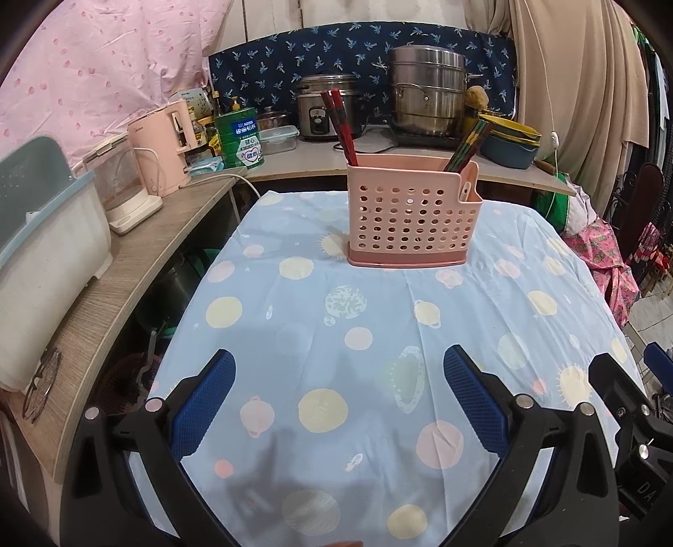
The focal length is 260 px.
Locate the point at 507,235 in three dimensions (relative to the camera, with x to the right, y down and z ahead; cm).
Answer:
(32.6, -7.1, 41.4)

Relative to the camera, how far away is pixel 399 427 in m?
0.201

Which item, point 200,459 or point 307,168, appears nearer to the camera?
point 200,459

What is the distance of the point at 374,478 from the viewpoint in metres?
0.167

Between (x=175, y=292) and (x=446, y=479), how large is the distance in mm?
638

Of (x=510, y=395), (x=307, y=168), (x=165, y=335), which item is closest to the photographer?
(x=510, y=395)

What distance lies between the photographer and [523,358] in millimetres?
231

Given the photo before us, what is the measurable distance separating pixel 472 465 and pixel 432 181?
0.302 meters

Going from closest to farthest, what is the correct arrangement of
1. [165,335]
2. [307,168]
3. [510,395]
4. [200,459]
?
[510,395]
[200,459]
[165,335]
[307,168]

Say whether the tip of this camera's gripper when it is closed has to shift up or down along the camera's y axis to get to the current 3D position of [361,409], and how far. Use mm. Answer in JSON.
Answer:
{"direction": "down", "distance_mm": 93}

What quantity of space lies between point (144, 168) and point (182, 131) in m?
0.143

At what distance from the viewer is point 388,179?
28.0 centimetres

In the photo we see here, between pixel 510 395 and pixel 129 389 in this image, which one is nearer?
pixel 510 395

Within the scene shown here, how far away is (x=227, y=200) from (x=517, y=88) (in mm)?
1268

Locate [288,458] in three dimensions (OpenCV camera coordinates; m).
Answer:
(-0.043, 0.164, 0.183)

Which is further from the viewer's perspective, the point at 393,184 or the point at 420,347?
the point at 393,184

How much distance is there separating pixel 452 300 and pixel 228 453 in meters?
0.309

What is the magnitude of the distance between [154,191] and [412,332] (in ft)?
2.241

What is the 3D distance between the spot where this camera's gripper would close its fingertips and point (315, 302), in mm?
189

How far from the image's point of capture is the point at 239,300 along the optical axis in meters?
0.324

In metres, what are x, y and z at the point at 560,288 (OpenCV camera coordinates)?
(0.361, 0.024, 0.303)

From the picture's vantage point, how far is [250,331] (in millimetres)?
288

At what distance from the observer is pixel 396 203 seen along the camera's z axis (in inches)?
11.82

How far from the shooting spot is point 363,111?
3.376 feet

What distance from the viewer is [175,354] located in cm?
26.4

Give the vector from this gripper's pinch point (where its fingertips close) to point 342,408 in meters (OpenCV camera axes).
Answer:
(0.005, 0.092, 0.089)

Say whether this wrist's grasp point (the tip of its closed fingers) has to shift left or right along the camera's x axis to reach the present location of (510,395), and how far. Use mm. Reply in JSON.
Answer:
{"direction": "right", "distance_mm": 59}
